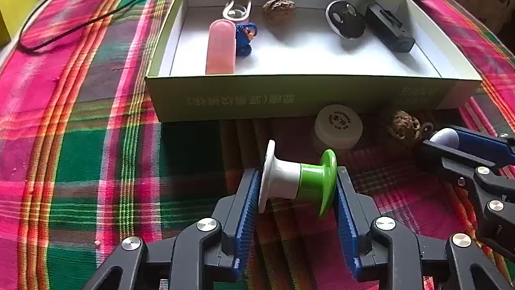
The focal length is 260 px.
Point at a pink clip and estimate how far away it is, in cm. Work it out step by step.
Position in the image: (221, 48)
Edge pixels: (207, 46), (236, 48)
Size in the image = √((236 − 207)² + (48 − 46)²) = 29 px
Physical size ≈ 1.8 cm
Depth = focal length × physical size / size in the image = 260 × 1.8 / 29 = 16.1 cm
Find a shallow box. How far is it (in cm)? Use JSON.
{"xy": [291, 82], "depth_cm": 13.4}
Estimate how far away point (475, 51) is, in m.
0.28
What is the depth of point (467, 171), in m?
0.11
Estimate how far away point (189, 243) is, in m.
0.07
